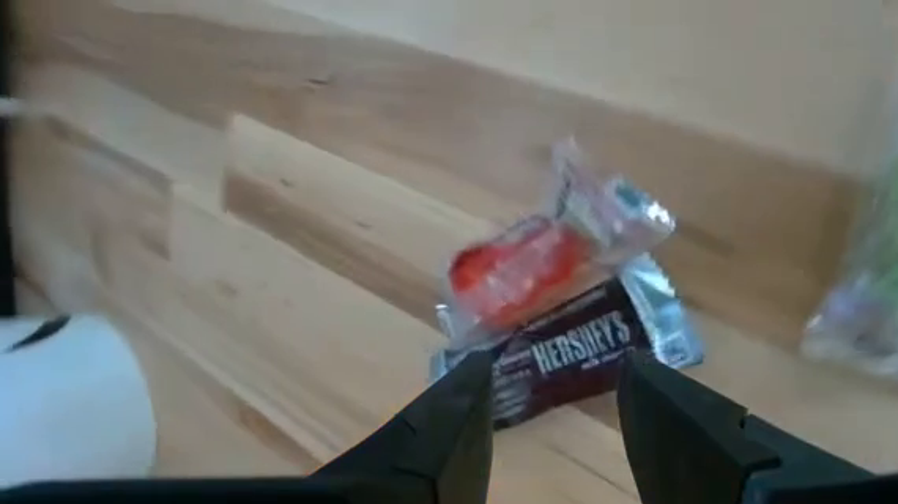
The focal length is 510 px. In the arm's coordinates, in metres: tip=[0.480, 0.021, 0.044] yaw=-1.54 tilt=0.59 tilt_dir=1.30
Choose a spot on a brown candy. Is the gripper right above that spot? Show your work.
Brown candy: pixel (561, 361)
Spot straight below the gripper: (620, 331)
Error right in the image ≈ -0.016 m
Error up in the image ≈ -0.011 m
Image right, in the arm's axes = (cos(yaw), sin(yaw)) = (cos(-1.54), sin(-1.54)) = (0.031, -1.000)
Image up, in the arm's axes = (-sin(yaw), cos(yaw)) = (1.000, 0.031)
Move = error right × image right + error up × image up = -0.016 × (0.031, -1.000) + (-0.011) × (1.000, 0.031) = (-0.011, 0.016) m
Target = tip + move = (0.480, 0.021) + (-0.011, 0.016) = (0.469, 0.037) m
Length of the move = √((-0.011)² + 0.016²) = 0.019 m
Lined up (within 0.02 m)? 0.019 < 0.02, so yes
